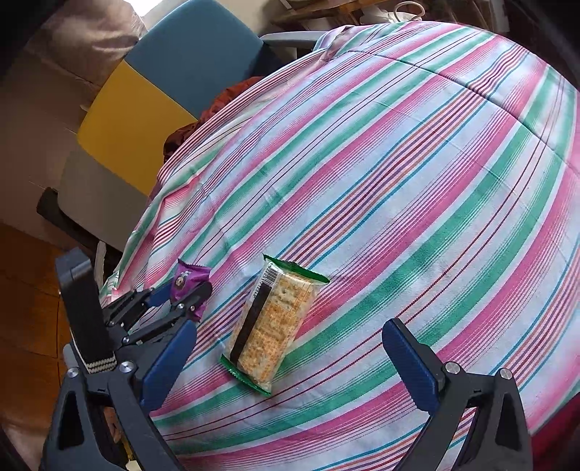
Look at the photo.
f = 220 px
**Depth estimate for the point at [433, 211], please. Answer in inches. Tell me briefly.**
In this image, the depth of the point at [433, 211] is roughly 5.3 in.

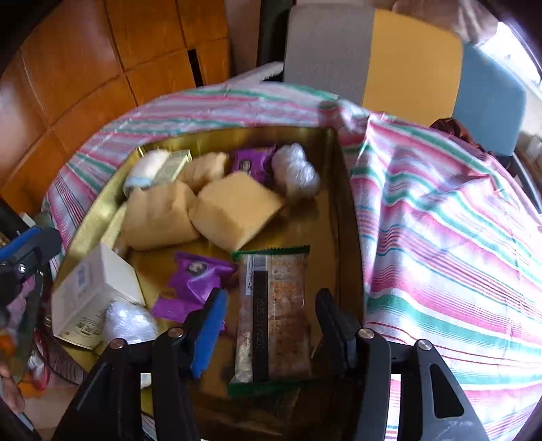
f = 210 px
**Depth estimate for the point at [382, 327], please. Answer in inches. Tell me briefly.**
In this image, the depth of the point at [382, 327] is roughly 5.0 in.

